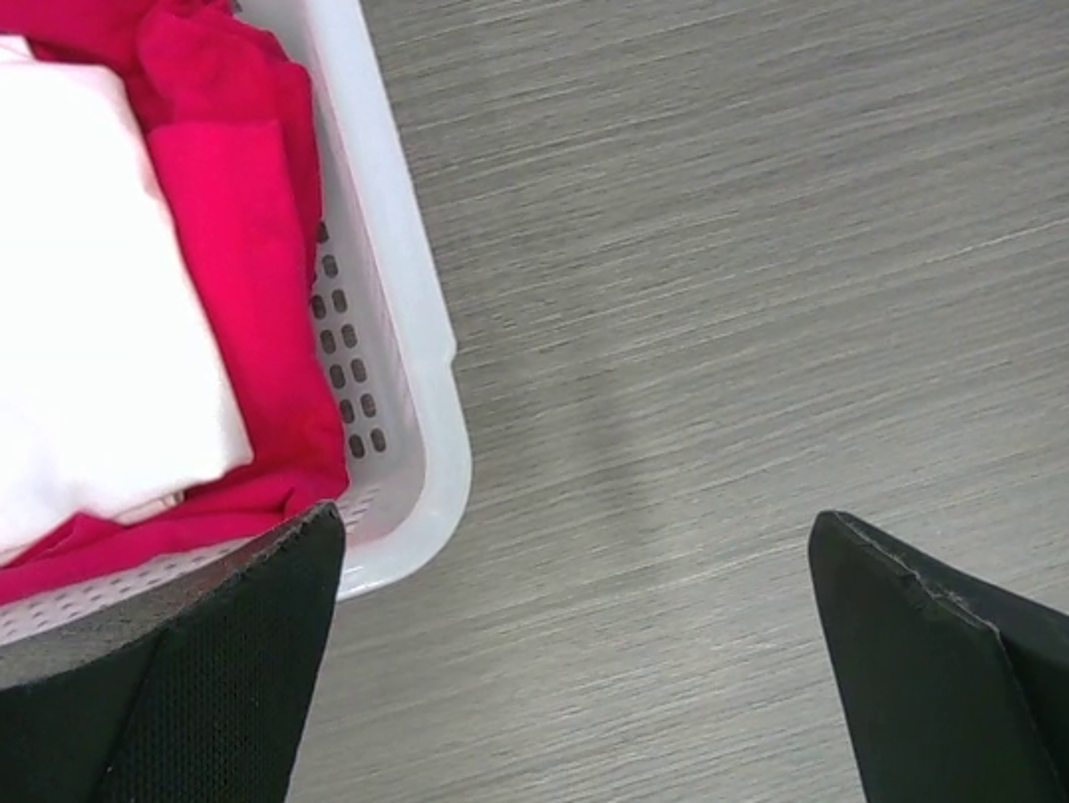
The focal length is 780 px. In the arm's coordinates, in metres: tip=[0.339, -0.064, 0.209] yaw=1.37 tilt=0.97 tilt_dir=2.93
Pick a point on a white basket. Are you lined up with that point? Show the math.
White basket: pixel (408, 324)
Going straight down, the gripper lands at: (586, 512)
Offset right in the picture ≈ -0.055 m
Offset up in the picture ≈ 0.060 m
Picture right, in the arm's axes = (cos(yaw), sin(yaw)) = (cos(1.37), sin(1.37)) = (0.199, 0.980)
Picture up, in the arm's axes = (-sin(yaw), cos(yaw)) = (-0.980, 0.199)
Move = offset right × picture right + offset up × picture up = -0.055 × (0.199, 0.980) + 0.060 × (-0.980, 0.199) = (-0.070, -0.042) m
New position = tip + move = (0.339, -0.064) + (-0.070, -0.042) = (0.269, -0.106) m
Length of the move = √((-0.070)² + (-0.042)²) = 0.082 m
Lined up (within 0.02 m)? 0.082 ≥ 0.02, so no
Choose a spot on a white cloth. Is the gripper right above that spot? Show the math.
White cloth: pixel (98, 396)
Going straight down, the gripper lands at: (586, 512)
Offset right in the picture ≈ -0.176 m
Offset up in the picture ≈ 0.043 m
Picture right, in the arm's axes = (cos(yaw), sin(yaw)) = (cos(1.37), sin(1.37)) = (0.199, 0.980)
Picture up, in the arm's axes = (-sin(yaw), cos(yaw)) = (-0.980, 0.199)
Move = offset right × picture right + offset up × picture up = -0.176 × (0.199, 0.980) + 0.043 × (-0.980, 0.199) = (-0.077, -0.164) m
New position = tip + move = (0.339, -0.064) + (-0.077, -0.164) = (0.262, -0.228) m
Length of the move = √((-0.077)² + (-0.164)²) = 0.181 m
Lined up (within 0.02 m)? 0.181 ≥ 0.02, so no
